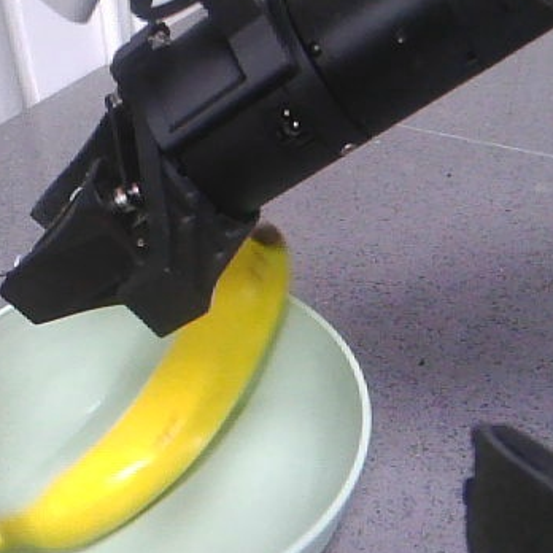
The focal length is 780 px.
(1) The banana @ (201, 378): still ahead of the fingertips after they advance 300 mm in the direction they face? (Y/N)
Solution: N
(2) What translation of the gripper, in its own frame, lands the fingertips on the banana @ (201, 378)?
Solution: left 2 mm / down 91 mm / forward 232 mm
